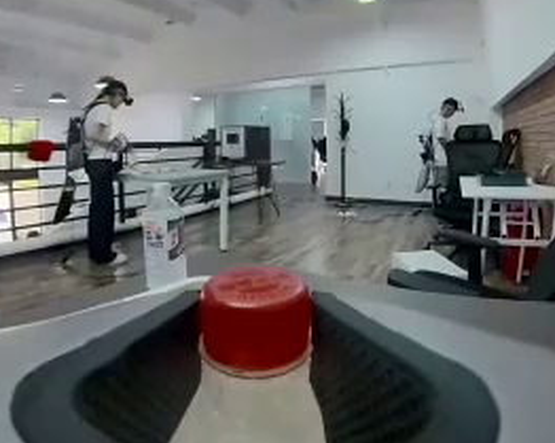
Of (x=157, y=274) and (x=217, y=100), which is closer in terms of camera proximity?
(x=157, y=274)

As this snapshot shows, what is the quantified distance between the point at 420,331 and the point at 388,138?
470.8 cm

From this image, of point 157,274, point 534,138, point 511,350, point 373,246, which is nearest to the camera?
point 511,350

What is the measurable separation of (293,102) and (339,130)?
100.7cm

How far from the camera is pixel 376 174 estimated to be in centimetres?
491.6

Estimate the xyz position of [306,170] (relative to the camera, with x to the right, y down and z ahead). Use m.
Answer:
(0.500, -0.861, 5.466)

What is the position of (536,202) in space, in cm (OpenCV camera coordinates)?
(130.7, -2.8, 140.1)

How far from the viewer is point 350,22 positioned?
445.0 centimetres

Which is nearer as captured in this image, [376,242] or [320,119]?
[376,242]

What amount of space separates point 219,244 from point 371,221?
6.527ft

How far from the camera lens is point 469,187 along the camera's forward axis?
1.703 m

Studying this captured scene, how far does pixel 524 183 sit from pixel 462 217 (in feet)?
2.852

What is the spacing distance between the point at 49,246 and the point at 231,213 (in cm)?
249.6

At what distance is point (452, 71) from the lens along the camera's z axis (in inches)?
156.35

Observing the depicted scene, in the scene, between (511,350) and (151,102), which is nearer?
(511,350)

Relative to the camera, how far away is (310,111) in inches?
204.30

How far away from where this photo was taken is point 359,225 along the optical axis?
12.971 ft

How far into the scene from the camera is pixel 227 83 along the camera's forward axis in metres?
5.640

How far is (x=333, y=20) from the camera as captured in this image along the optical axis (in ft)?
14.980

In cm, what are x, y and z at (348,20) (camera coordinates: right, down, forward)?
(122.5, -320.8, 445.8)

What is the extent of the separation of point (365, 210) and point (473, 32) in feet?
10.036

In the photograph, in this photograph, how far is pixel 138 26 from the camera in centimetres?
491.2

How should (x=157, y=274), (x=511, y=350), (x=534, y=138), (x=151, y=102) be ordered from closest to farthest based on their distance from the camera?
1. (x=511, y=350)
2. (x=157, y=274)
3. (x=534, y=138)
4. (x=151, y=102)
